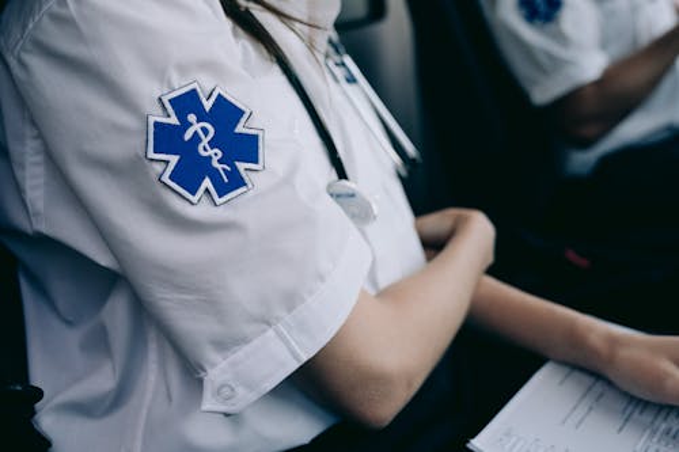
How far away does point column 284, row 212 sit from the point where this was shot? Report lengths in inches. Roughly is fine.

27

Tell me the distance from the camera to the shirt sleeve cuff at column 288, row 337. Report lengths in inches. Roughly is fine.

27

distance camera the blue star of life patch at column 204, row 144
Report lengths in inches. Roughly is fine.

26

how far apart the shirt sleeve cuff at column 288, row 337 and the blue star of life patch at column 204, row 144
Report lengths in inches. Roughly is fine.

6

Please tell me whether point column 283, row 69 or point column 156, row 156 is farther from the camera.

point column 283, row 69

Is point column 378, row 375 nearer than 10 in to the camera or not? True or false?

false

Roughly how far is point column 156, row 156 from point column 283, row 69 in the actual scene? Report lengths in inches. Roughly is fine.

7

